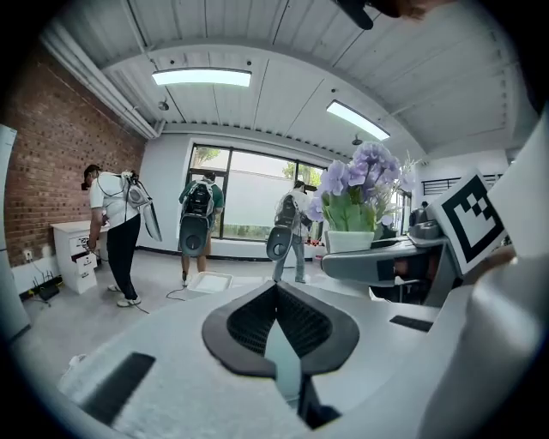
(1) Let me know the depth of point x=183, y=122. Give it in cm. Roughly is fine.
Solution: about 200 cm
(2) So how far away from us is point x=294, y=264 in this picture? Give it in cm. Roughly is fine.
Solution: about 256 cm
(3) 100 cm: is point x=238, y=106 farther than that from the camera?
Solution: yes
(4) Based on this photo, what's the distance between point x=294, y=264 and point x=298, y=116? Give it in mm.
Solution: about 2800 mm
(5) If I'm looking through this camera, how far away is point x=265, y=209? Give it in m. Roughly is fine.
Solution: about 2.98 m
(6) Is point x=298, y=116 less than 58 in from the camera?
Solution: no
